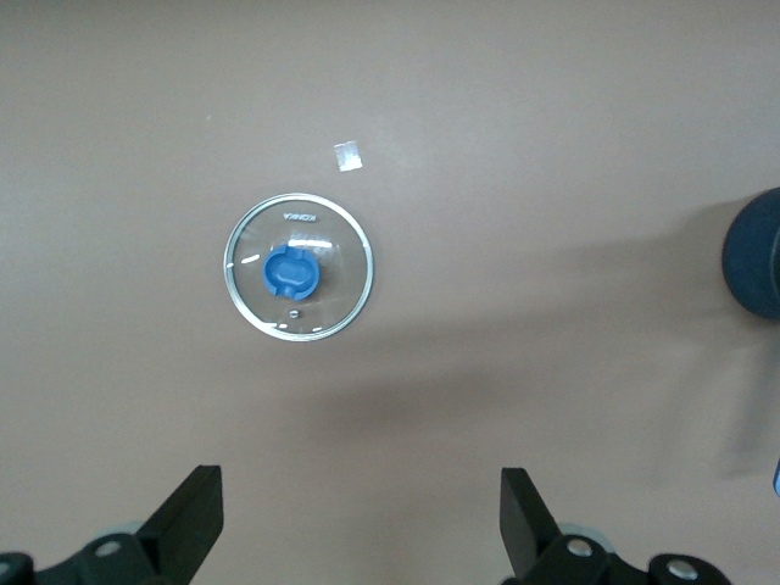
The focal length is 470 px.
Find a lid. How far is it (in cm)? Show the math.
Location: (297, 283)
Opposite edges: (224, 267), (372, 267)
Apparent span = 372 - 224 = 148 px
Physical span ≈ 17.3 cm
Distance = focal length * physical span / apparent span = 470 * 17.3 / 148 = 54.9 cm
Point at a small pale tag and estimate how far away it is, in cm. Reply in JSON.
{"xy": [349, 154], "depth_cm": 53.5}
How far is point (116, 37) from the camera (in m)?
0.519
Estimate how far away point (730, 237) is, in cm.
53.7
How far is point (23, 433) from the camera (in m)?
0.586
